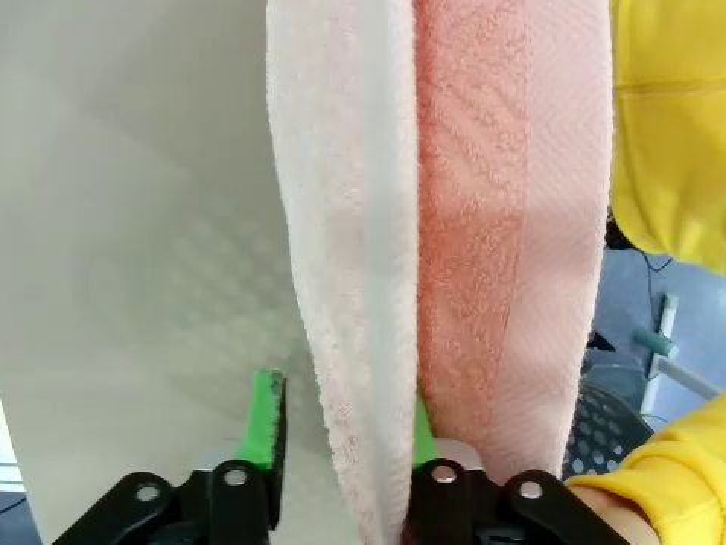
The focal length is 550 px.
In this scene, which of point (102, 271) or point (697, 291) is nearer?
point (102, 271)

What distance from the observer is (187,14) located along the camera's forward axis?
1.349 ft

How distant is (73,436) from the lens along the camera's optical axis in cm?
47.3

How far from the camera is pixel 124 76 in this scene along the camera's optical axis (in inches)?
16.12

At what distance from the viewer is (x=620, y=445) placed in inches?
16.73

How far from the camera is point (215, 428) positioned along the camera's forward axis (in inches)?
20.12

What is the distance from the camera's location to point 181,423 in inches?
19.70

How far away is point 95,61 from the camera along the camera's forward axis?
39.9cm

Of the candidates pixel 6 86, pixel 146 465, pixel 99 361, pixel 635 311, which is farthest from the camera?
pixel 635 311

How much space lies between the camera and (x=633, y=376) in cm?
131.0

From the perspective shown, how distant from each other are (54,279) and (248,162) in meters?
0.203

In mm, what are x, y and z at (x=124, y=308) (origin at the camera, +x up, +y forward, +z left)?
(-32, 458, 212)

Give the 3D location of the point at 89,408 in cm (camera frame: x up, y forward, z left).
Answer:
(-13.2, 47.1, 26.0)

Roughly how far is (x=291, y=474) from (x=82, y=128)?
0.394 metres

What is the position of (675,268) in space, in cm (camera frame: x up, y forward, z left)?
(1.0, 179.8, -114.3)

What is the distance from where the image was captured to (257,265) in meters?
0.483

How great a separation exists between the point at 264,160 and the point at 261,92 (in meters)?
0.059

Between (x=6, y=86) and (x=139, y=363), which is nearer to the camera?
(x=6, y=86)

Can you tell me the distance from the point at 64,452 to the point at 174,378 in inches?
5.77

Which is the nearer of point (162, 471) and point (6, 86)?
point (6, 86)

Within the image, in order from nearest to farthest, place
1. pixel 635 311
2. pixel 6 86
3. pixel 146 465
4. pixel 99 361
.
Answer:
pixel 6 86
pixel 99 361
pixel 146 465
pixel 635 311

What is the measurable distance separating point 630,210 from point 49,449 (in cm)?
65.9

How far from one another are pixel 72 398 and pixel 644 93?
62.5 centimetres
